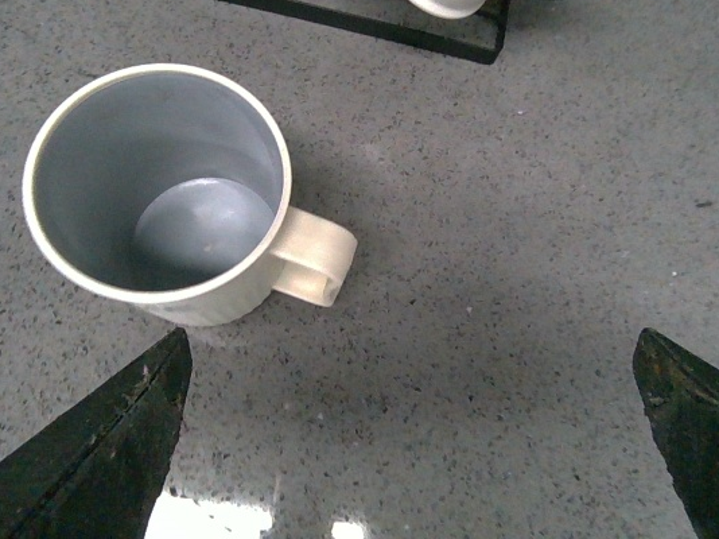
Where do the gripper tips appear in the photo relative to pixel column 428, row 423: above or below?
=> Above.
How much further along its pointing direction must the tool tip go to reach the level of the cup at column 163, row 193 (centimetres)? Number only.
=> 16.2
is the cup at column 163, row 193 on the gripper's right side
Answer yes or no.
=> No.
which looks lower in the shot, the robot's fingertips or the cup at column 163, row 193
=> The robot's fingertips.
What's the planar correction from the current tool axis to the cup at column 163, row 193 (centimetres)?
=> left: 10.6, down: 5.2
